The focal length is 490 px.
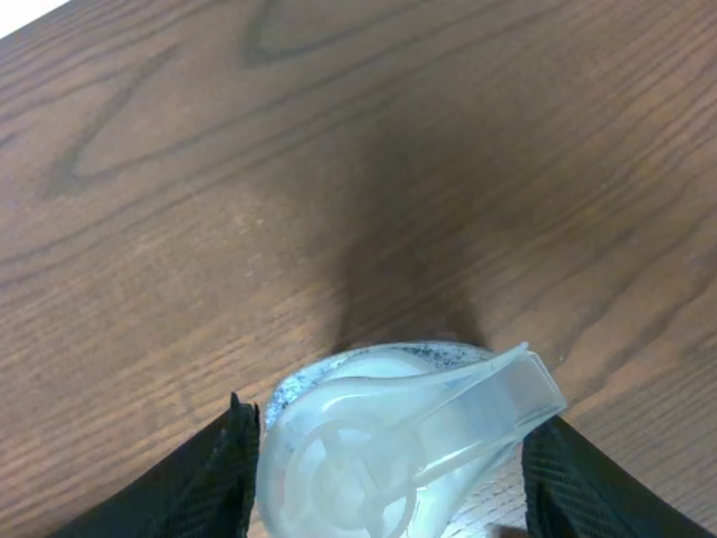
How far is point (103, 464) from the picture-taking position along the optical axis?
0.868 ft

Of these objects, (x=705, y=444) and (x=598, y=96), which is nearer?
(x=705, y=444)

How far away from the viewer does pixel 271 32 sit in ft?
0.93

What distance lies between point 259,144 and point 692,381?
25.5 centimetres

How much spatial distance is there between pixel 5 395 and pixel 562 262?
31.0 centimetres

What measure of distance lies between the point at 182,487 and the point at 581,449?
0.191ft

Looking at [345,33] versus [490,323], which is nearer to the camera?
[490,323]

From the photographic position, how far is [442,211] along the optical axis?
25.3 centimetres

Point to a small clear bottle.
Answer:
(381, 426)

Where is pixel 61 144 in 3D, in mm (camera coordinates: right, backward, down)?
(-174, -295, -74)

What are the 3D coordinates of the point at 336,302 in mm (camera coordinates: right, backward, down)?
(-11, -256, 18)

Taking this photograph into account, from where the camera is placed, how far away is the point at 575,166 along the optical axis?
0.24 m

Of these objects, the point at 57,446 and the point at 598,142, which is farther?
the point at 57,446

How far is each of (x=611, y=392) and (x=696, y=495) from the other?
0.194 ft

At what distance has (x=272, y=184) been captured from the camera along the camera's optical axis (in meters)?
0.27

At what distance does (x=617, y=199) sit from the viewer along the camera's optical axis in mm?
239

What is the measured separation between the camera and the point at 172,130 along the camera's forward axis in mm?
285

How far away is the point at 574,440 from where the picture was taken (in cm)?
7.6
